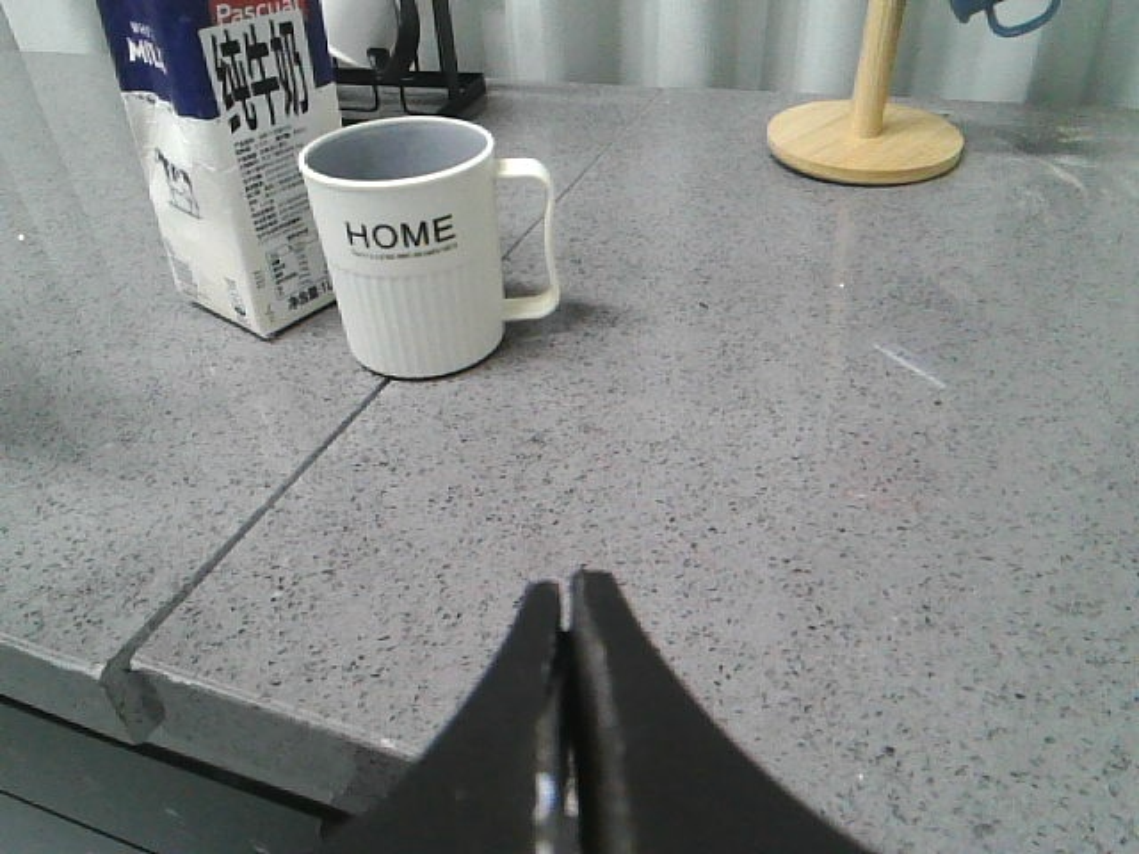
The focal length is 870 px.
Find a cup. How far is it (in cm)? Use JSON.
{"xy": [401, 187], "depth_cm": 34.5}
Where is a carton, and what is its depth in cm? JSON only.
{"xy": [226, 88], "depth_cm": 37.3}
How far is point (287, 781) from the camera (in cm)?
27.9
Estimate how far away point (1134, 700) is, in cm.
25.2
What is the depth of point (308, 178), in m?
0.359
